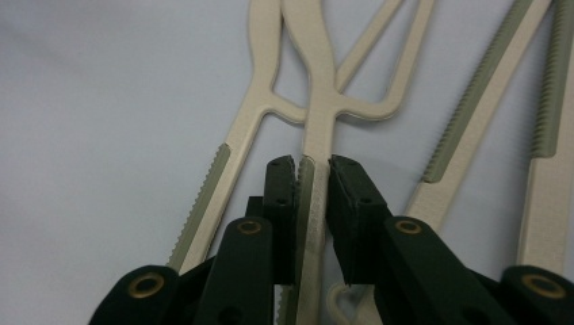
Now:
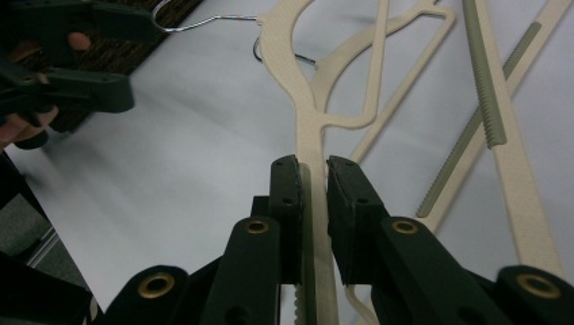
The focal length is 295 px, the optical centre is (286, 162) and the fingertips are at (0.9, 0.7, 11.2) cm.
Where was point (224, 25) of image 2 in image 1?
out of view
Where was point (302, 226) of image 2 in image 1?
[296, 226]
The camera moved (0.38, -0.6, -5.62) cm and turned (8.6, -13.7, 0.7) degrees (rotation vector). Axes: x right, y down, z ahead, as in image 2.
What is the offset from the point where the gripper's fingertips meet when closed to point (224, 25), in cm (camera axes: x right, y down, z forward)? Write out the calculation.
In image 1: out of view, so can't triangulate
Estimated depth: about 30.9 cm
Right of the camera = (x - centre x) * depth / focal length = (224 - 286) * 30.9 / 295 = -6.5 cm
Down from the camera = (y - centre y) * depth / focal length = (25 - 162) * 30.9 / 295 = -14.4 cm
From the fingertips = (right, down, depth) - fingertips = (-6.5, -14.4, 30.9) - (0.9, 0.7, 11.2) = (-7.4, -15.1, 19.7) cm
Between the fingers? no
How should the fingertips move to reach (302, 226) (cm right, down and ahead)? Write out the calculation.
In image 1: (296, 226)
Lens distortion: small
Without the rotation = (296, 226) rotated by (-8.6, 13.7, -0.7) degrees = (372, 277)
Disparity in x = 372 - 302 = 70 px
Pixels from centre = 372 - 286 = 86 px
Depth = (focal length * move right - pixels from centre * move ahead) / disparity = (295 * 0.38 - 86 * (-5.62)) / 70 = (112.1 - (-483.32)) / 70 = 595.42 / 70 = 8.5 cm
Right of the camera = (x - centre x) * depth / focal length = (302 - 286) * 8.5 / 295 = 0.5 cm
Down from the camera = (y - centre y) * depth / focal length = (226 - 162) * 8.5 / 295 = 1.8 cm
From the fingertips = (right, down, depth) - fingertips = (0.5, 1.8, 8.5) - (0.9, 0.7, 11.2) = (-0.4, 1.1, -2.7) cm
Between the fingers? maybe
